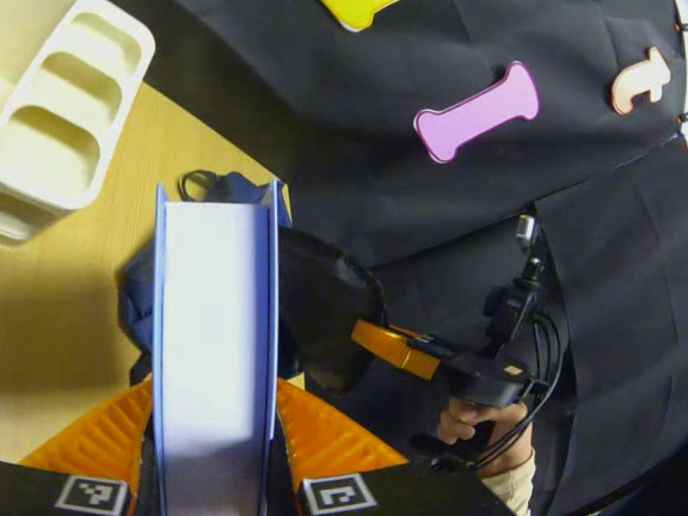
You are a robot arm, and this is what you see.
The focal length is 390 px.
How far from the camera would you say the book @ <216, 362> is?
10.6 cm
Can you tell if the point at <271, 413> is closer to the camera than the point at <210, 88>?
yes
Does the point at <141, 327> or the point at <382, 44> sit farther from the camera?
the point at <382, 44>
Looking at this photo, is the point at <465, 32> or the point at <13, 204> farther from where the picture was taken?
the point at <465, 32>
How far back from the lens is the point at <103, 234>?
40.8 cm
Straight-line distance, the point at <141, 327> to the book @ <216, 362>?
36.1 cm
